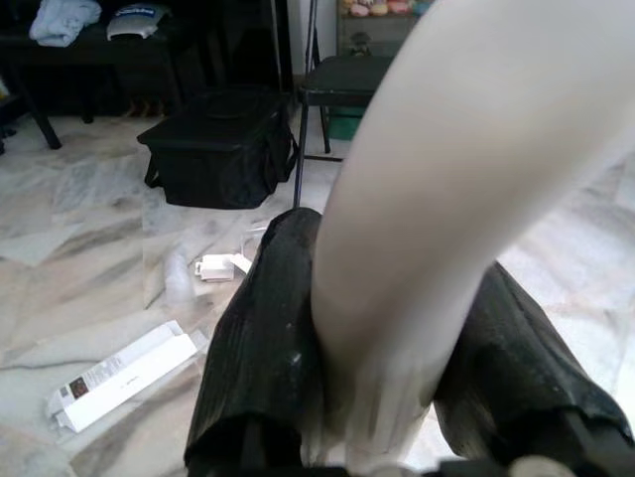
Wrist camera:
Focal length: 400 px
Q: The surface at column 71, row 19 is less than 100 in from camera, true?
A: Yes.
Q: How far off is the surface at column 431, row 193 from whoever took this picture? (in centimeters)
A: 6.4 cm.
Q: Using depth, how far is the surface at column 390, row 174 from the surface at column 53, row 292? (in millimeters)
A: Roughly 1189 mm.
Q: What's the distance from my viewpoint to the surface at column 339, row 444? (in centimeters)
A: 7.2 cm or so.
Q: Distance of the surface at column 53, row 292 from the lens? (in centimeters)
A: 101.7 cm or so.
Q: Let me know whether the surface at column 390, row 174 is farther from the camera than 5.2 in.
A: No.
